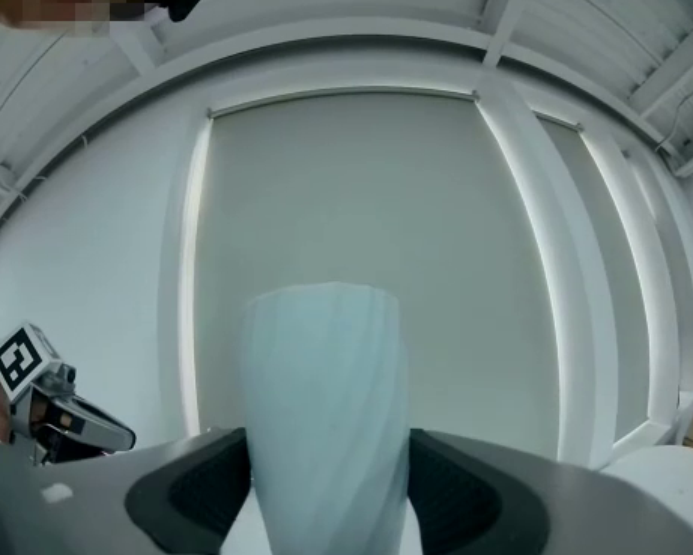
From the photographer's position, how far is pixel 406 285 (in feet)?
2.687

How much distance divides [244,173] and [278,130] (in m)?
0.300

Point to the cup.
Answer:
(322, 429)

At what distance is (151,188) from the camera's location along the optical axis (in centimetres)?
71.8

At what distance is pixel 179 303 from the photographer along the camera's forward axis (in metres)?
0.717

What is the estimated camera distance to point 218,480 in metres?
0.047

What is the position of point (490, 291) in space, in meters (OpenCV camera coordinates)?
(0.568, 0.038, 0.827)

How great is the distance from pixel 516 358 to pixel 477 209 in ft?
2.079

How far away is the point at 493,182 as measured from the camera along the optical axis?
3.221 ft

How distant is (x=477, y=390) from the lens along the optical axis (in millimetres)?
715

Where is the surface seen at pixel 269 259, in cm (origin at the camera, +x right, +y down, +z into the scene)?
(-28.5, -7.2, 83.1)

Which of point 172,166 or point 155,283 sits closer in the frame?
point 155,283

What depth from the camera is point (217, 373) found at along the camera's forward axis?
2.295 feet

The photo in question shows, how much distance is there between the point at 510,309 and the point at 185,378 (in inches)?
50.21

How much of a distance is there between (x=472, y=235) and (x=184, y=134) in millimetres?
1299

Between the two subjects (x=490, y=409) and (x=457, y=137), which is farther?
(x=457, y=137)

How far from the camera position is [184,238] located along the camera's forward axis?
0.797 m

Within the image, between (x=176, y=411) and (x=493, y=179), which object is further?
(x=493, y=179)
